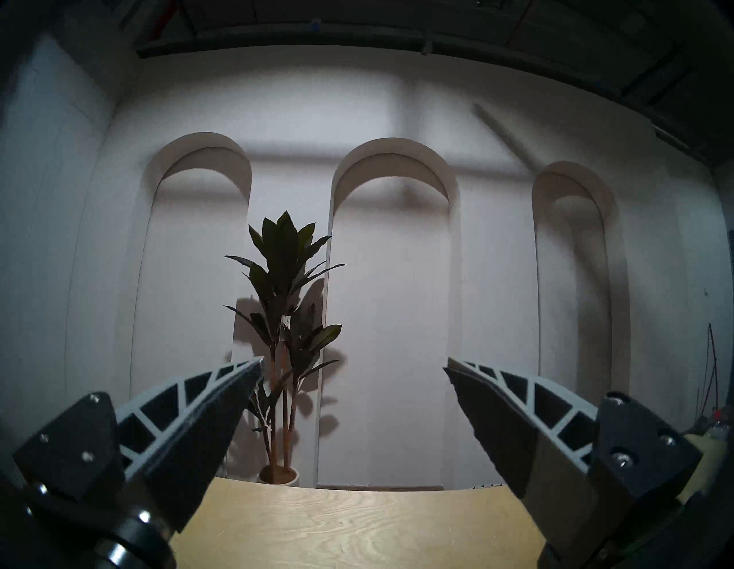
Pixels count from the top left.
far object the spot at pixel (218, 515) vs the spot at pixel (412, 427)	spot at pixel (412, 427)
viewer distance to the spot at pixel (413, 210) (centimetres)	187
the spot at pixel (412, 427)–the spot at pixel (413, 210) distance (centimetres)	140
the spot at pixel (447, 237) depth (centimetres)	185
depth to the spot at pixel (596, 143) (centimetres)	183
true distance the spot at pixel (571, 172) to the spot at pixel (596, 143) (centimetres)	36
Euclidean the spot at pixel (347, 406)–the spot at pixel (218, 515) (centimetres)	142
